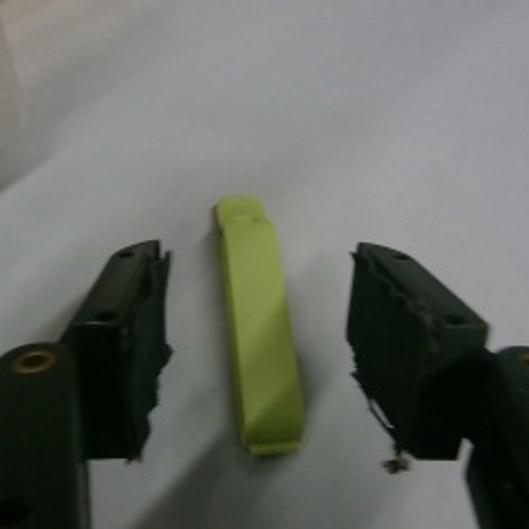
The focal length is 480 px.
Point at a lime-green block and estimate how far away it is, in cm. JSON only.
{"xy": [270, 397], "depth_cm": 10.3}
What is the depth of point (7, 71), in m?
0.15
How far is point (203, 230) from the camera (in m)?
0.13
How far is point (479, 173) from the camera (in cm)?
15.1
